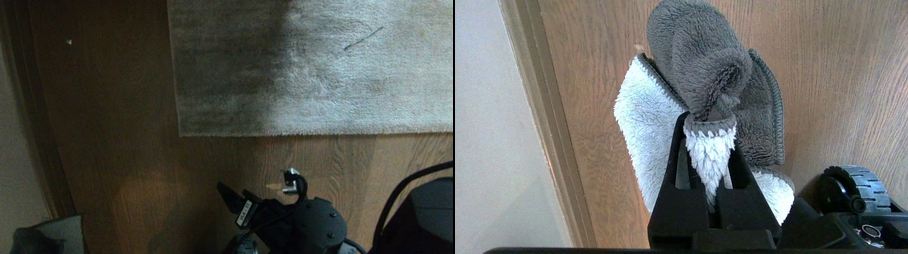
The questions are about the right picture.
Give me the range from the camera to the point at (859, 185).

Somewhere near 39.1 centimetres.

